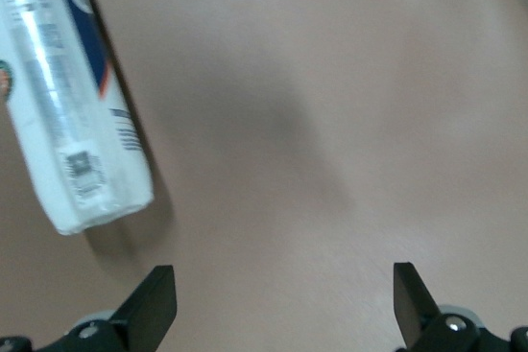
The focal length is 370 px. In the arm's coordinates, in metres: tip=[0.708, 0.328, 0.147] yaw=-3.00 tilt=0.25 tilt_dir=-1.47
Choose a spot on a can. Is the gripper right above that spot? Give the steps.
Can: pixel (68, 85)
Where the gripper would land: (293, 230)
Offset right in the image: about -0.163 m
Offset up in the image: about 0.111 m
Image right, in the arm's axes = (cos(yaw), sin(yaw)) = (cos(-3.00), sin(-3.00)) = (-0.990, -0.141)
Image up, in the arm's axes = (-sin(yaw), cos(yaw)) = (0.141, -0.990)
Move = offset right * image right + offset up * image up = -0.163 * (-0.990, -0.141) + 0.111 * (0.141, -0.990) = (0.177, -0.087) m
Goal = tip + move = (0.708, 0.328) + (0.177, -0.087) = (0.885, 0.241) m
Length of the move = sqrt(0.177^2 + (-0.087)^2) = 0.197 m
Lined up (within 0.02 m)? 0.197 >= 0.02, so no
